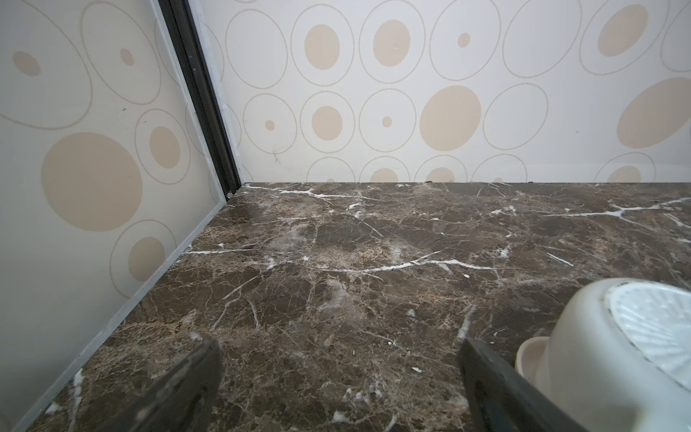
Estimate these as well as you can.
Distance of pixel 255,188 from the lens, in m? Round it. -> Approximately 0.46 m.
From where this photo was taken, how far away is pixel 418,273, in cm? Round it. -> Approximately 28 cm.
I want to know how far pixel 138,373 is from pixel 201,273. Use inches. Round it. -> Approximately 4 in.
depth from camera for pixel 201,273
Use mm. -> Approximately 293 mm.
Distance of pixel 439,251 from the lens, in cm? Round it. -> Approximately 30 cm.
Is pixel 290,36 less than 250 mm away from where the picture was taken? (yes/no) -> No.
